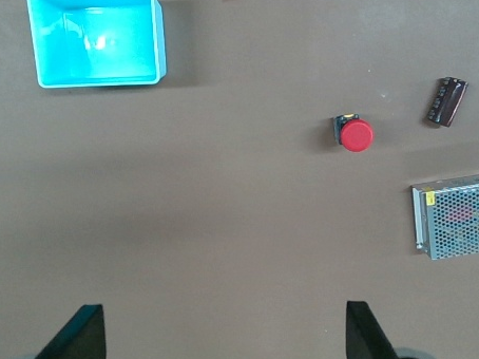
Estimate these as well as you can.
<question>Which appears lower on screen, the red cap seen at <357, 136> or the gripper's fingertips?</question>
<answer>the gripper's fingertips</answer>
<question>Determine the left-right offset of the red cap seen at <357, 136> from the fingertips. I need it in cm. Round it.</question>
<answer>right 13 cm</answer>
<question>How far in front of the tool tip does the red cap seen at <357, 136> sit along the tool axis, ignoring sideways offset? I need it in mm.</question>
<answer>327 mm</answer>
